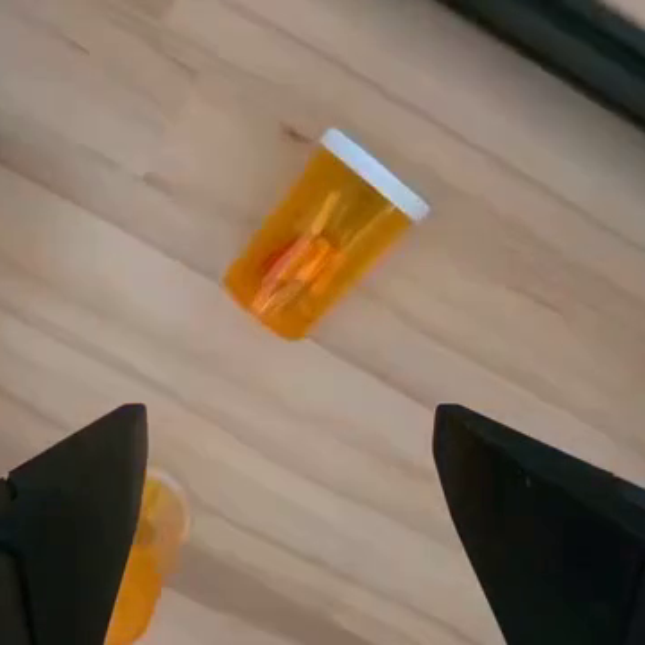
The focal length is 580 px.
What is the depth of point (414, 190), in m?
0.23
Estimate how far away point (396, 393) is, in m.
0.25
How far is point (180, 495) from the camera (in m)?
0.27
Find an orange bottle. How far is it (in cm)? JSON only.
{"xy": [314, 242], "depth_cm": 22.6}
